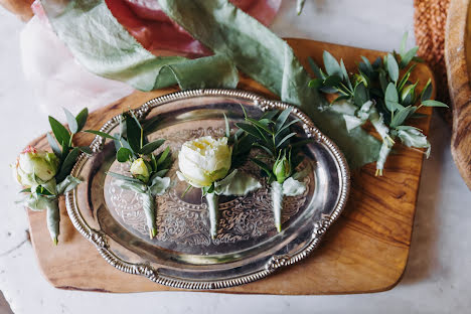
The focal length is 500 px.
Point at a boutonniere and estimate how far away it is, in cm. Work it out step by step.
Location: (50, 170)
Endpoints: (52, 241), (68, 112)
Apparent size = sqrt((68 - 52)^2 + (241 - 112)^2) = 130 px
Real size ≈ 13.6 cm
Distance from the camera = focal length * real size / apparent size = 500 * 13.6 / 130 = 52.3 cm
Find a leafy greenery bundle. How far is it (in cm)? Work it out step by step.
Location: (378, 97)
Endpoints: (310, 58), (429, 143)
Apparent size = sqrt((429 - 310)^2 + (143 - 58)^2) = 146 px
Real size ≈ 15.3 cm
Distance from the camera = focal length * real size / apparent size = 500 * 15.3 / 146 = 52.4 cm
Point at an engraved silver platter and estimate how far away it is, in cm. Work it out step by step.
Location: (189, 212)
Endpoints: (68, 208), (346, 194)
Apparent size = sqrt((346 - 68)^2 + (208 - 194)^2) = 278 px
Real size ≈ 30.0 cm
Distance from the camera = focal length * real size / apparent size = 500 * 30.0 / 278 = 54.0 cm
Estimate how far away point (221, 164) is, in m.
0.49
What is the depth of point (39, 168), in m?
0.51
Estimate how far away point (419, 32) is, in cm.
56.9
